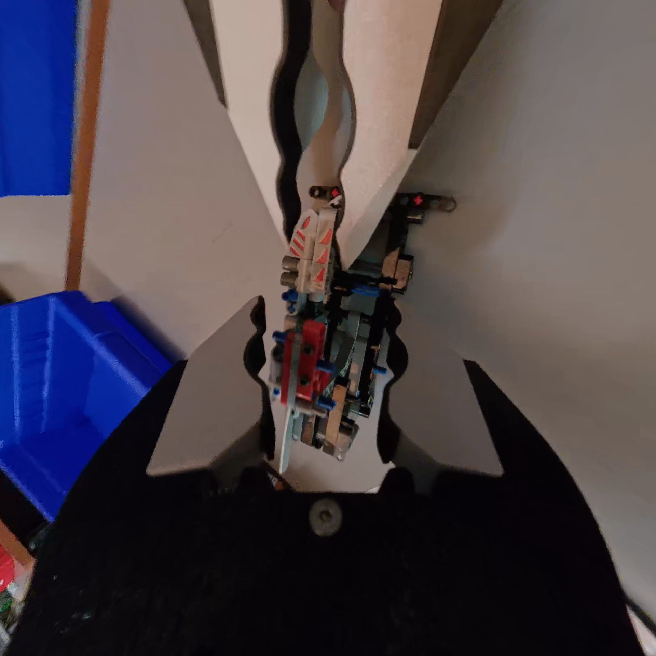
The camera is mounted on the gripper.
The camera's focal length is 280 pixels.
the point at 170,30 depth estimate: 19.0 centimetres
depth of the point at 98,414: 43.2 centimetres
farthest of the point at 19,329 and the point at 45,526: The point at 45,526
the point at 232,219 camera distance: 22.2 centimetres
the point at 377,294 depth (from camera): 14.1 centimetres
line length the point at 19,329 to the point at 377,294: 35.6 centimetres
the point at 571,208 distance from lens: 14.0 centimetres
